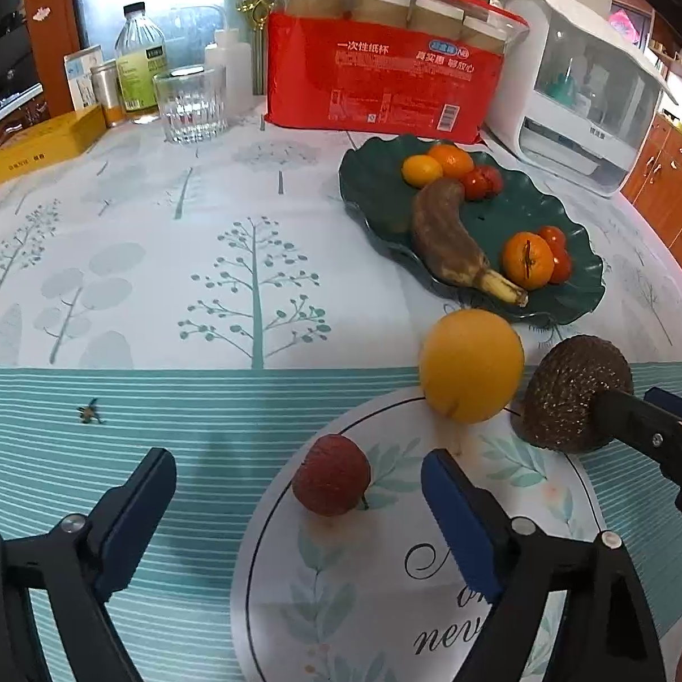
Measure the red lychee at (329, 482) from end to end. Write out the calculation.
Actual size ≈ 3.1 cm
Opposite edges: (313, 512), (354, 442)
Size in the image = sqrt((354 - 313)^2 + (512 - 442)^2) = 81 px
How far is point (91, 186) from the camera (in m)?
0.281
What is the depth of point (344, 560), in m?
0.128
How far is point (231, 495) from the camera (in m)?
0.142
